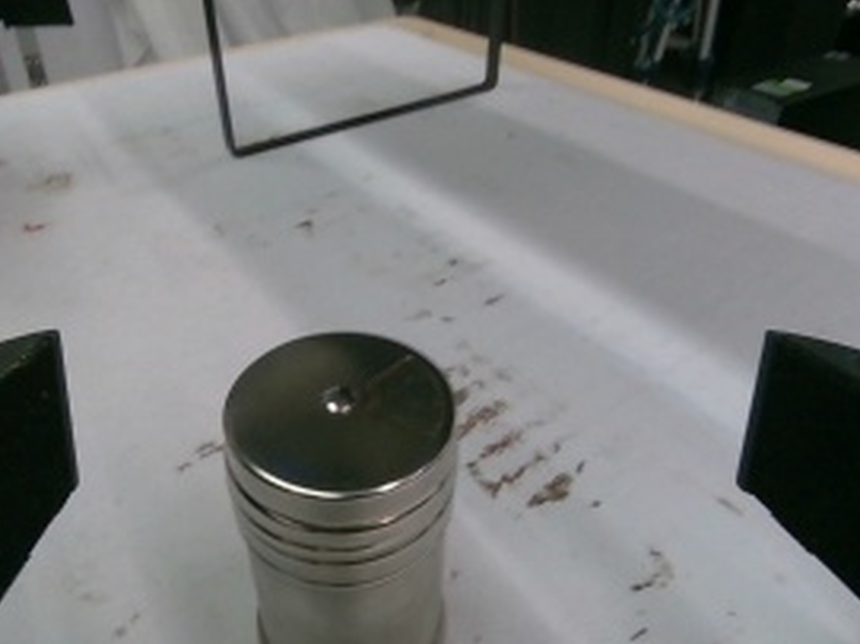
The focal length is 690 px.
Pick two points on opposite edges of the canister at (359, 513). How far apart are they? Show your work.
Physical span ≈ 3.6 cm
Opposite edges: (236, 513), (449, 513)
Span in pixels = 449 - 236 = 213 px
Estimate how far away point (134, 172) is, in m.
0.39
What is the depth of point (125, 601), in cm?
17.6
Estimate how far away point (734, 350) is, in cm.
24.6
